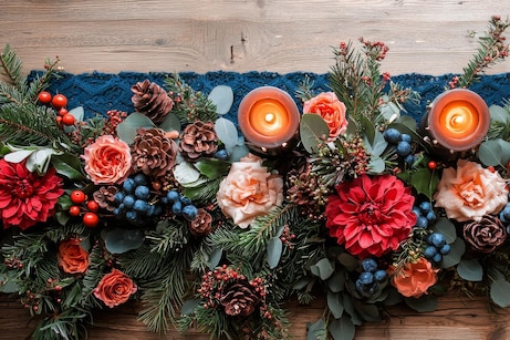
Hey, how wide's the red flower located at (371, 215)? (Unit: millimetres) A rough figure will do. Answer in JSON. -> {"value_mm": 100}
The green leaf located at (313, 131) — how wide is it in reality? (Unit: millimetres) A rough figure will do. Answer in JSON. -> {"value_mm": 32}
The lit candle located at (269, 120): how wide? (Unit: millimetres) A rough figure will do. Answer in JSON. -> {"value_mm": 75}
